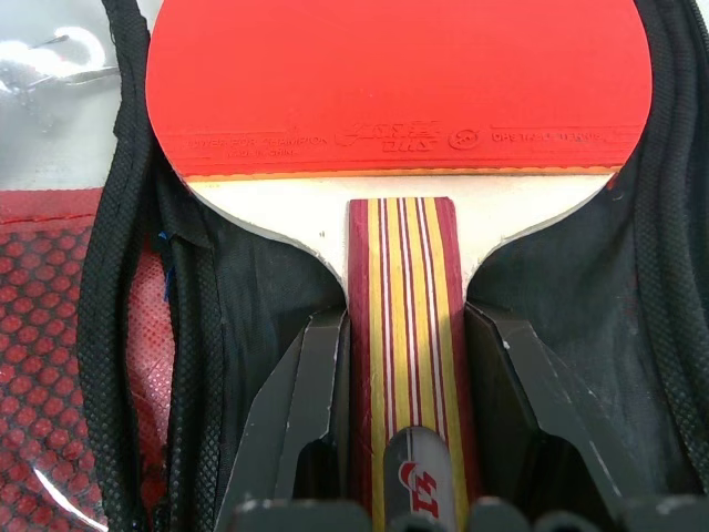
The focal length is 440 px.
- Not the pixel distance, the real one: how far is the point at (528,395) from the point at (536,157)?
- The point at (528,395) and the point at (536,157) sit about 67mm from each other.
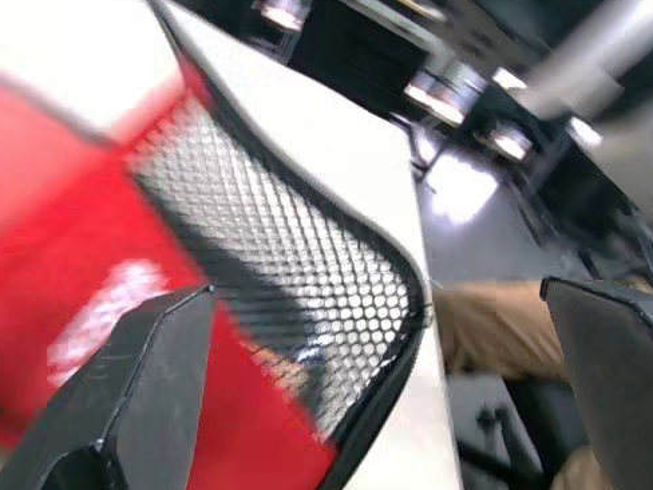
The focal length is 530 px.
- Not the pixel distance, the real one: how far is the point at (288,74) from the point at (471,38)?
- The point at (288,74) and the point at (471,38) sit about 401mm from each other.
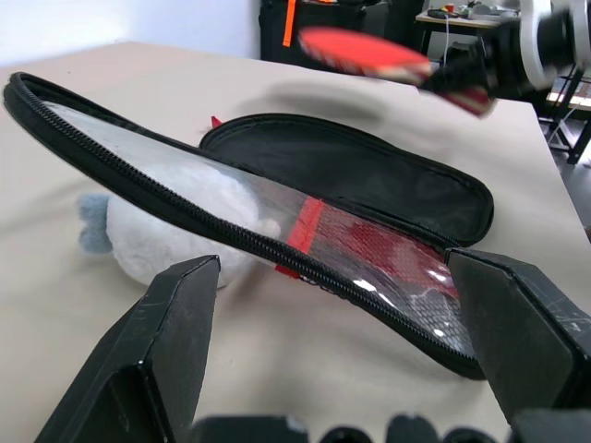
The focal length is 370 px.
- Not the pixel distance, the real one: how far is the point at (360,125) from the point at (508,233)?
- The point at (360,125) and the point at (508,233) sit about 206mm from each other.
